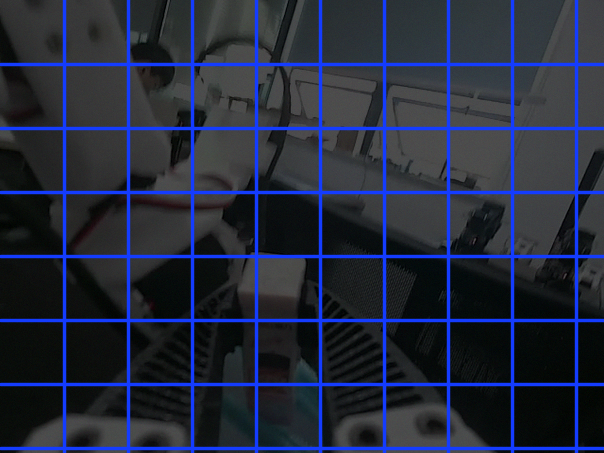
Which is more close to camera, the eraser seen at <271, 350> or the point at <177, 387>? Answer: the point at <177, 387>
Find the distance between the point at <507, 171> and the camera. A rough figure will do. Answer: 2.4 meters
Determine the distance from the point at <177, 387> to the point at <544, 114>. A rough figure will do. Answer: 2.7 meters
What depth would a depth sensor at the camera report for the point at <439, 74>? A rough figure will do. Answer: 2.7 meters
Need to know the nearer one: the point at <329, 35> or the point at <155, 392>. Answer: the point at <155, 392>
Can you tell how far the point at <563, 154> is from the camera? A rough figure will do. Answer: 2.3 meters
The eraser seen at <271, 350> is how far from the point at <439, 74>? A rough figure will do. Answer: 2.9 meters
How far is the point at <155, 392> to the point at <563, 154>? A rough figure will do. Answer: 2.6 meters
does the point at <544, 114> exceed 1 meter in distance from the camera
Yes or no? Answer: yes
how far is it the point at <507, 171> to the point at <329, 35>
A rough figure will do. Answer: 1.6 meters
